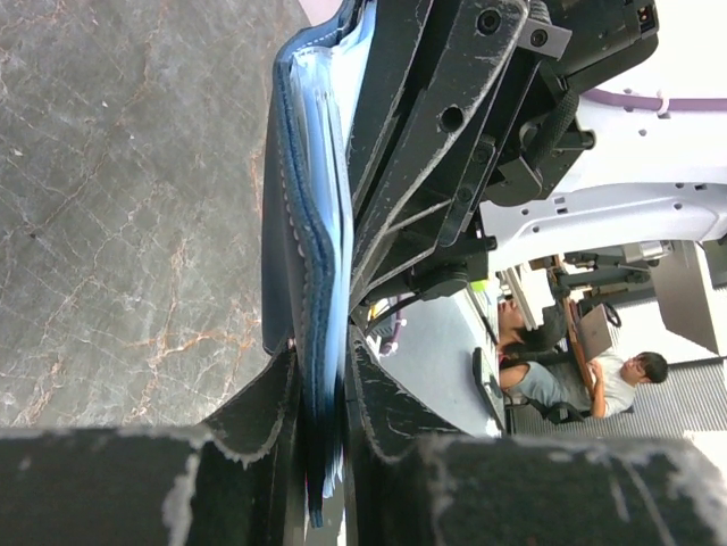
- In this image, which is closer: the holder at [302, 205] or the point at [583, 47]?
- the holder at [302, 205]
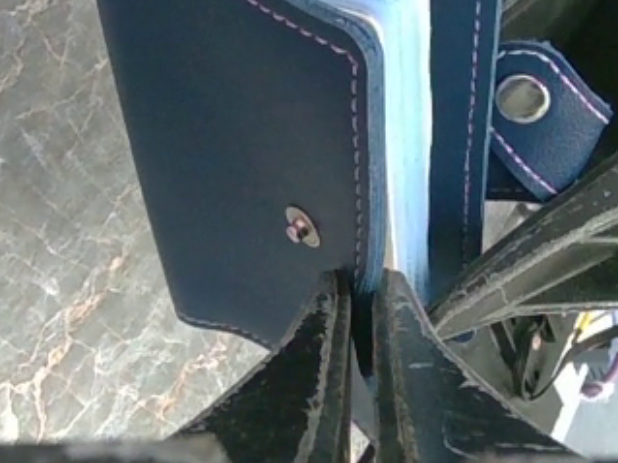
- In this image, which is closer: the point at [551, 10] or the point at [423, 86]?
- the point at [423, 86]
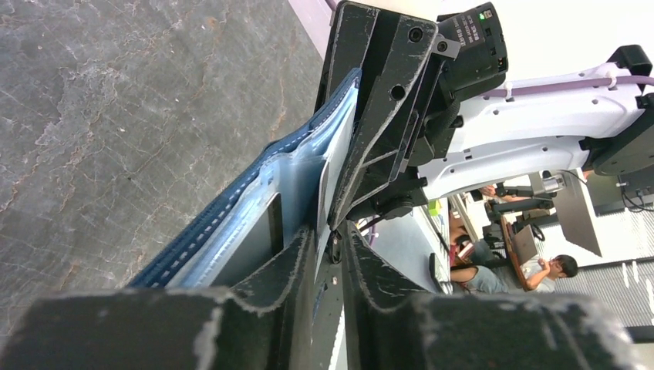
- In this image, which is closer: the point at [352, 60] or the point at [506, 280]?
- the point at [352, 60]
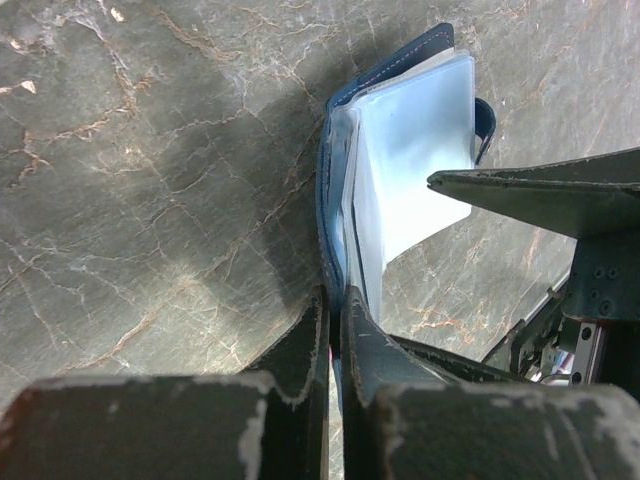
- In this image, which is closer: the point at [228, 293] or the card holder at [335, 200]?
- the card holder at [335, 200]
